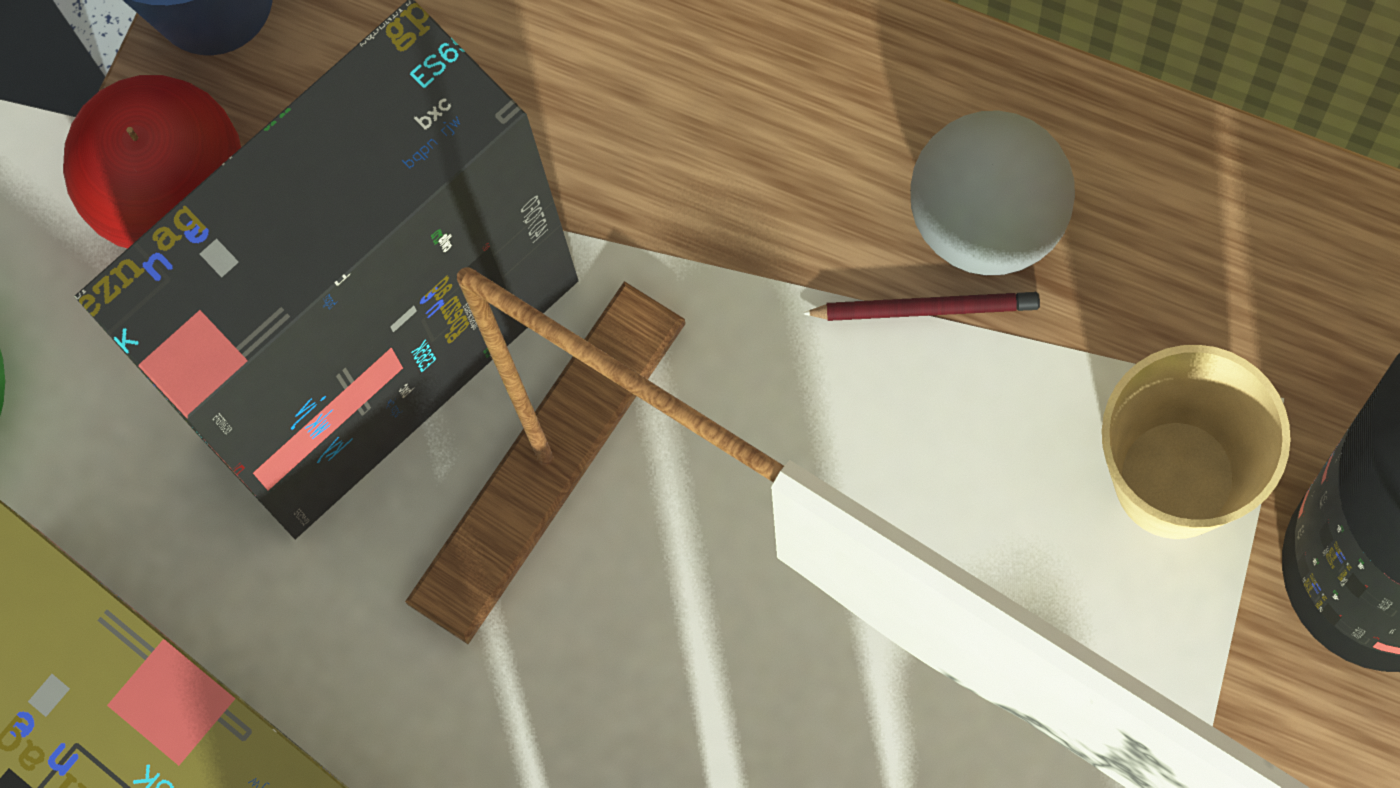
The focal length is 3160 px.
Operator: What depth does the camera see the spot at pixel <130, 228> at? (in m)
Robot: Approximately 1.28 metres.
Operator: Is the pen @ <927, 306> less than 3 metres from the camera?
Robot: yes
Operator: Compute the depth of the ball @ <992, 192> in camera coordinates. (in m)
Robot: Looks like 1.25 metres.
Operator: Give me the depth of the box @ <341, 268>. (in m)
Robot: Depth: 1.10 metres.
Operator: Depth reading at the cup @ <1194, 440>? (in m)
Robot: Somewhere near 1.28 metres.
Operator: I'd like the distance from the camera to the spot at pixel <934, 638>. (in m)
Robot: 1.06 metres, roughly.
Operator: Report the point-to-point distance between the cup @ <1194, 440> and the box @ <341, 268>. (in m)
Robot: About 0.38 metres apart.
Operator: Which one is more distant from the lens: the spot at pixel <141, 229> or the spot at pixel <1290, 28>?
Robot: The spot at pixel <1290, 28> lies farther out.
